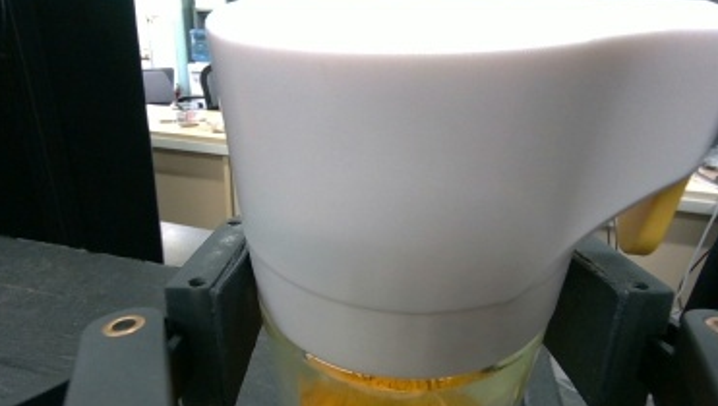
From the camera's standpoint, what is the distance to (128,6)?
120.0cm

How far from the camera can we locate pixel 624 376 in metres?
0.075

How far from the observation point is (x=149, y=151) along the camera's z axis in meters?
1.354

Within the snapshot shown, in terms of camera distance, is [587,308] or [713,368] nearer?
[713,368]

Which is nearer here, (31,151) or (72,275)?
(72,275)

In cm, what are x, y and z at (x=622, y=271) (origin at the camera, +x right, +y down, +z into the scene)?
(4.8, 1.3, 7.7)

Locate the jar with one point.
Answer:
(459,173)

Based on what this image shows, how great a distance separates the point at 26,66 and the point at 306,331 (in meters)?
1.506

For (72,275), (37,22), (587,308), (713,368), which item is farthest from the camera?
(37,22)

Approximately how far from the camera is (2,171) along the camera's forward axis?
1.298 meters

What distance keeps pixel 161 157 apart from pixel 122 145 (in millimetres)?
511

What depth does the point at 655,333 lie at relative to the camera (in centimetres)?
7.3

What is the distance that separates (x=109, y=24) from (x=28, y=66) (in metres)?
0.256

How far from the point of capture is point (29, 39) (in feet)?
3.852

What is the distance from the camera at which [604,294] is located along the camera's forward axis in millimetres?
75

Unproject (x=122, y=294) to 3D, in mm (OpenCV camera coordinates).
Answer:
(-147, 57, 259)

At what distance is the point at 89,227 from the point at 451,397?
1633mm

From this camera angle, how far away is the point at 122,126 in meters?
1.314
